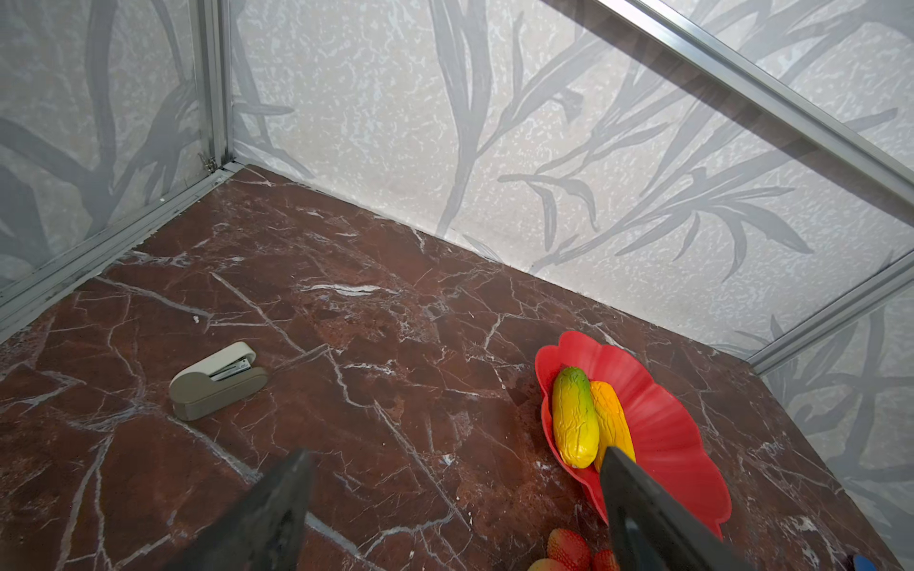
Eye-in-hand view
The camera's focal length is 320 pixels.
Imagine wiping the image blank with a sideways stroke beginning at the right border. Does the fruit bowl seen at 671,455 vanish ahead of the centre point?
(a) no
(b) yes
b

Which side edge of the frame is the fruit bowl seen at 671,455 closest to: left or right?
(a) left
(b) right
b

